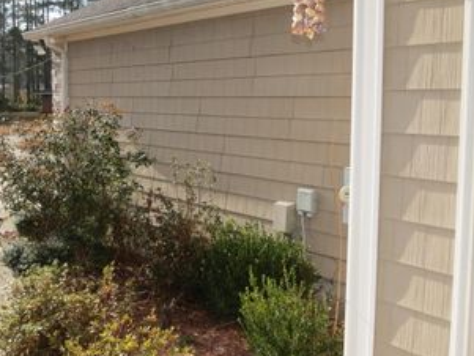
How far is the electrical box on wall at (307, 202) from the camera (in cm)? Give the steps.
Edge pixels: (307, 187), (307, 216)
True size ≈ 23.9 cm
Size in the image = 216 - 187 = 29 px
Focal length ≈ 540 px
Distance = focal length × true size / size in the image = 540 × 23.9 / 29 = 445.0 cm
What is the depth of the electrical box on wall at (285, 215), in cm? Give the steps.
Edge pixels: (284, 200), (284, 233)
True size ≈ 28.2 cm
Size in the image = 233 - 200 = 33 px
Distance = focal length × true size / size in the image = 540 × 28.2 / 33 = 461.5 cm
